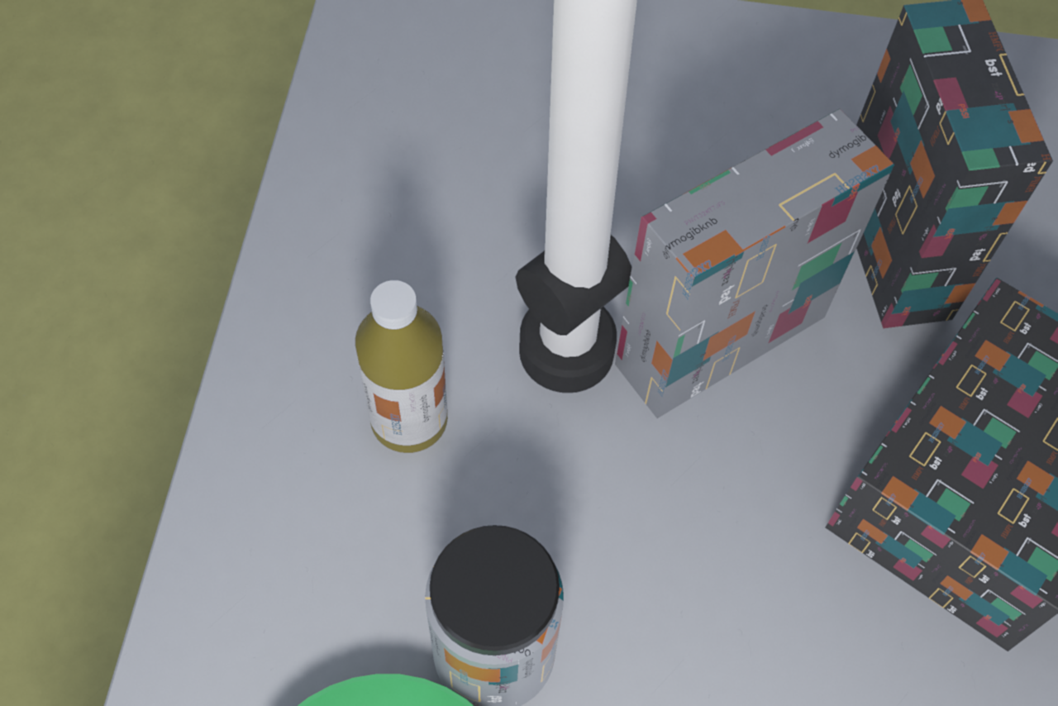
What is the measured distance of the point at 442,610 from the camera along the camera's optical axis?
0.765 metres

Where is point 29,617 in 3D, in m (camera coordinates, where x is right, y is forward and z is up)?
(-0.626, 1.581, -0.332)

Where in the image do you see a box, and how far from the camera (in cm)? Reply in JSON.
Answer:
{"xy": [945, 160], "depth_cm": 89.0}

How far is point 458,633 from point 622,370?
32.0cm

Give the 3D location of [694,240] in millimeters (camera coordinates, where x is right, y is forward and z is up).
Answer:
(109, 831, 74)

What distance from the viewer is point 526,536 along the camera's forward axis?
79.0 cm

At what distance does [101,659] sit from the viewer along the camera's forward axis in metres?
1.558

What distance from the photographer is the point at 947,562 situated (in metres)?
0.878

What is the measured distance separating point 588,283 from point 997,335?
30.7 cm

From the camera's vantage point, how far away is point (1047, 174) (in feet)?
3.694

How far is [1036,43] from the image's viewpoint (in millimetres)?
1201

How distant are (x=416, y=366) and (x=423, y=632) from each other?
0.197 m

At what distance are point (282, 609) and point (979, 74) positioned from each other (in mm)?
630

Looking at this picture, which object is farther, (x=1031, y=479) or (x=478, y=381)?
(x=478, y=381)

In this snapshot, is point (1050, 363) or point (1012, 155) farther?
point (1050, 363)

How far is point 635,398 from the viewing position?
3.307 ft

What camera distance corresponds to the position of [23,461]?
168.2 cm
